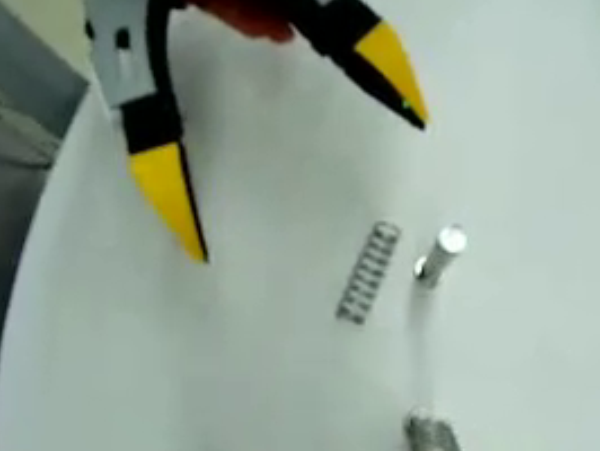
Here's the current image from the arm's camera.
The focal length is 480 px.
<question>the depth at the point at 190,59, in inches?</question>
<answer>12.1 inches</answer>
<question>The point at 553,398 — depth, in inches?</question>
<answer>8.4 inches</answer>
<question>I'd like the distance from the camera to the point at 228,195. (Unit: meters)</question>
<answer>0.269 meters</answer>
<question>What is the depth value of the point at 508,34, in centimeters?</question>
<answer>29.6 centimeters</answer>
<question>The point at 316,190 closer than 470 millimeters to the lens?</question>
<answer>yes</answer>
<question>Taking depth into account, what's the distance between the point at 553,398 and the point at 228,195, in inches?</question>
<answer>8.3 inches</answer>
